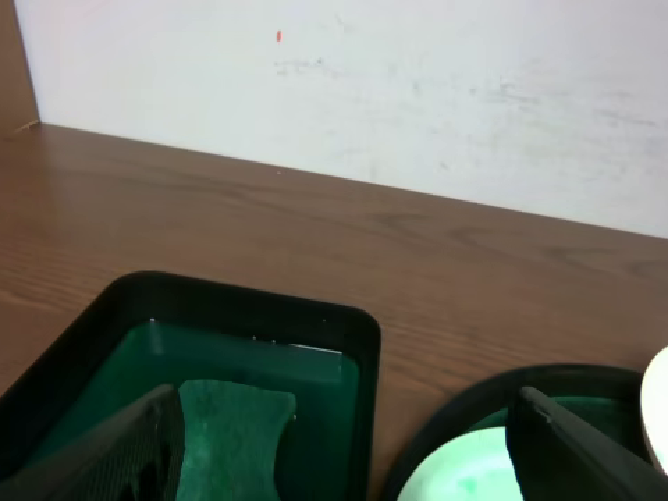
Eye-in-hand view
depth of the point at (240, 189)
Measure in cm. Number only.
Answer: 55.2
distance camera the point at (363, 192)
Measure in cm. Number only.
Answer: 58.6
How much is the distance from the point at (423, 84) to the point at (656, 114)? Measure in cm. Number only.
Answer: 26.8
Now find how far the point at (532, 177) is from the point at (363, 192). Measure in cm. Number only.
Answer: 21.4
